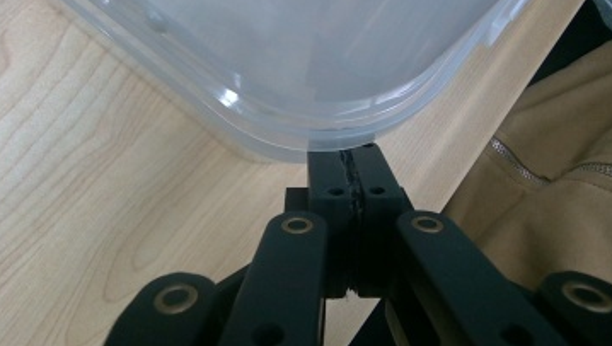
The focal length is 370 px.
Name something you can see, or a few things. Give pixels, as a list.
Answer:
- box [309,45]

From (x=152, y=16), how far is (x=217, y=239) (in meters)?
0.13

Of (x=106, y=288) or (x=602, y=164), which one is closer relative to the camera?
(x=106, y=288)

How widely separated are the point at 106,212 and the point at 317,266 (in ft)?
0.57

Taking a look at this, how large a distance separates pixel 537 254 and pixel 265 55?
0.708ft

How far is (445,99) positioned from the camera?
0.811ft

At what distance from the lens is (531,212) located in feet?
0.82

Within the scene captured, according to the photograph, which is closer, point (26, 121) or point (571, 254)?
point (26, 121)

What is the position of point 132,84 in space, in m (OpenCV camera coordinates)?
(-0.097, -0.049, 0.205)

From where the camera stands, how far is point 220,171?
21.4 cm

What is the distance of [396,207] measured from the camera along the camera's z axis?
8.4 cm

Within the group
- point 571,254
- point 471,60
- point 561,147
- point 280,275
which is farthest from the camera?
point 561,147

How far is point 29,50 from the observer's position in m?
0.20

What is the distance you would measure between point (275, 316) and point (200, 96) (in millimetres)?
180

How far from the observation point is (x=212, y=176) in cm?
21.3

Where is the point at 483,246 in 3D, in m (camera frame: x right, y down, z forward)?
(0.129, 0.053, 0.266)

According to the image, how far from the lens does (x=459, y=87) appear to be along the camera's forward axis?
24.9 cm

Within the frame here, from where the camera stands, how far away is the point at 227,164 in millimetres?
215
